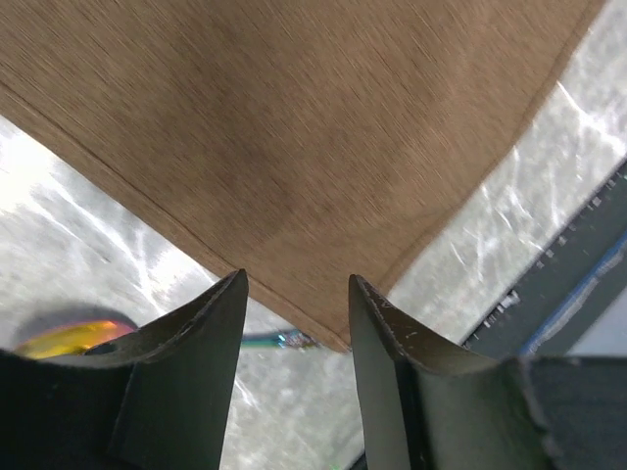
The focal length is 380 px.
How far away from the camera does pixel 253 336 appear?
22.6cm

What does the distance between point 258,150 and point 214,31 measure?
5.3 cm

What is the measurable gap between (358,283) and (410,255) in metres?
0.122

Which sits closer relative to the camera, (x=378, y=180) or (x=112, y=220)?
(x=112, y=220)

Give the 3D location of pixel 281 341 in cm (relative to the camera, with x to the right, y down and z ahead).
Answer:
(-1.8, 6.3, 23.3)

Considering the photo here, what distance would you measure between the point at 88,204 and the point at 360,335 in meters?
0.133

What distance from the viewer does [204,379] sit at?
0.093 metres

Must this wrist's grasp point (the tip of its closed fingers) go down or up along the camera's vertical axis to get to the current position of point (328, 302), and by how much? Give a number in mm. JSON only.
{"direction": "down", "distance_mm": 22}

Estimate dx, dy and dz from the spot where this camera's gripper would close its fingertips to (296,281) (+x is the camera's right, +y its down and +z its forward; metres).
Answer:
(-0.003, 0.008, 0.072)

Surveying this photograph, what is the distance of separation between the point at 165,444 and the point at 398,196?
182 millimetres

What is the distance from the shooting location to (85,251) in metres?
0.175

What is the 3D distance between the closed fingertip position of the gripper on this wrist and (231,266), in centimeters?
6.5

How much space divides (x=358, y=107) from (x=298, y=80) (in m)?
0.034

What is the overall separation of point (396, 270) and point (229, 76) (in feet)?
0.492

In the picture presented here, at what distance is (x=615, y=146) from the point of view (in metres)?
0.274

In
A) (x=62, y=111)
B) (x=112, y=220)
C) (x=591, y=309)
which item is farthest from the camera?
(x=591, y=309)

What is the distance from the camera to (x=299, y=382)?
0.253 meters

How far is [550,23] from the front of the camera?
21.5 cm

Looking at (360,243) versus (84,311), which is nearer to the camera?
(84,311)

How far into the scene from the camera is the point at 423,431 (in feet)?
0.188

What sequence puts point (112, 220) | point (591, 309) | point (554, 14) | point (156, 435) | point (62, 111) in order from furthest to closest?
point (591, 309)
point (554, 14)
point (112, 220)
point (62, 111)
point (156, 435)

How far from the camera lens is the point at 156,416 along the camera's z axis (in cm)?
6.6

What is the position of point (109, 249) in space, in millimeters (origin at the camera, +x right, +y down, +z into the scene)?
(-95, 5, 178)

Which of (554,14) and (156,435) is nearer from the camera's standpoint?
(156,435)

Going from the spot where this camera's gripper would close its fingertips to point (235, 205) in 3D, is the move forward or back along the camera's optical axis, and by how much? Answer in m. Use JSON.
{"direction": "forward", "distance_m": 0.042}

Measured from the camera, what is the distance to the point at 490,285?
0.930 ft

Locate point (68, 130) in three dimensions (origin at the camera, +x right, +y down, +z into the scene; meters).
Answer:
(-0.100, -0.044, 0.155)
